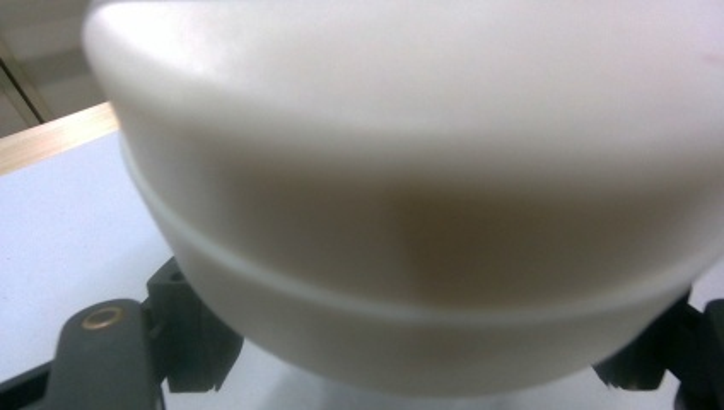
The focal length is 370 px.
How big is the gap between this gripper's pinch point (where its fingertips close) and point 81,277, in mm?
138

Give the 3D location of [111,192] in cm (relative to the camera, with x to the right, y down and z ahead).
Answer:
(-13.5, -0.7, 19.8)

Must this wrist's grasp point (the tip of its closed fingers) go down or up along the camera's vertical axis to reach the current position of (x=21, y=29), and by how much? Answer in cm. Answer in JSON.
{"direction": "up", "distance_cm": 47.3}

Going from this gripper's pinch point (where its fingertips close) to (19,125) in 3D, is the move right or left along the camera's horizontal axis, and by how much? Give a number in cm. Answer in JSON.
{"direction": "left", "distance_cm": 100.8}

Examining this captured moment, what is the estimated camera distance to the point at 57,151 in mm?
269

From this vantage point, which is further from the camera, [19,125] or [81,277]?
[19,125]

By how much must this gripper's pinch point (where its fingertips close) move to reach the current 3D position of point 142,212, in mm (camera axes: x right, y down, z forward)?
(-121, -4, 73)

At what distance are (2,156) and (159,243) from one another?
0.195 metres

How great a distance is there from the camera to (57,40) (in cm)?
104.1

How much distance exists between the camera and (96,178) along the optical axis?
0.207 meters

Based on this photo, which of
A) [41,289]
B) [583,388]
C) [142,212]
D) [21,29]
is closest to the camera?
[583,388]

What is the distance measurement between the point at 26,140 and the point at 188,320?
313mm

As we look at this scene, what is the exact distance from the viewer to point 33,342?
0.135m

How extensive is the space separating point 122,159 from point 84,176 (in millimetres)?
21

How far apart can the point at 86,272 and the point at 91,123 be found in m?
0.195

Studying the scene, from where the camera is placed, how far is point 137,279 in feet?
0.510

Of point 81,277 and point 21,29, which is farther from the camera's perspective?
point 21,29

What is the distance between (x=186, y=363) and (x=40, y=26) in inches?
53.55

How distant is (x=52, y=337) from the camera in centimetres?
13.7

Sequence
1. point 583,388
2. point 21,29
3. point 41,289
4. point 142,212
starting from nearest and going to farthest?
point 583,388 → point 41,289 → point 142,212 → point 21,29

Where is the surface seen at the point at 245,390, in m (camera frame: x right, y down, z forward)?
(-0.039, 0.061, 0.121)

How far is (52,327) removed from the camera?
14.0 cm

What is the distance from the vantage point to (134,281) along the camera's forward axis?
0.155 meters

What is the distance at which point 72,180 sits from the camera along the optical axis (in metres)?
0.206

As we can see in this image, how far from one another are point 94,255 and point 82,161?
0.086 m

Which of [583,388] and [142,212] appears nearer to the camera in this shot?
[583,388]

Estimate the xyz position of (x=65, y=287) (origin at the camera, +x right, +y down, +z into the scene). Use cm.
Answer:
(-12.3, 3.4, 15.3)
